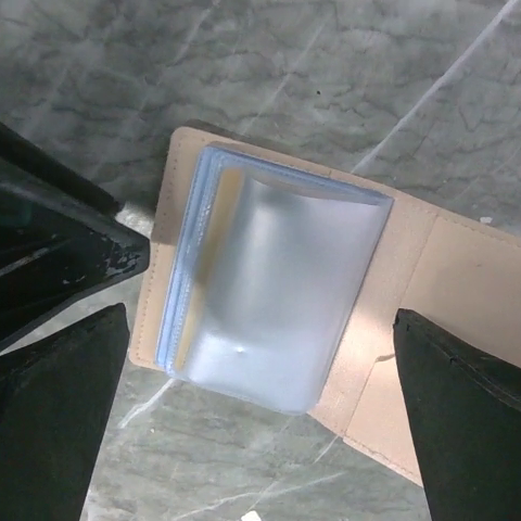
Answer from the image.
Q: Question for the scene: gripper goes 1 cm ahead in its facing direction — is the tan card holder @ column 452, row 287 still beyond it?
A: yes
Q: Determine whether the tan card holder is positioned to the right of the gripper in the frame.
A: yes
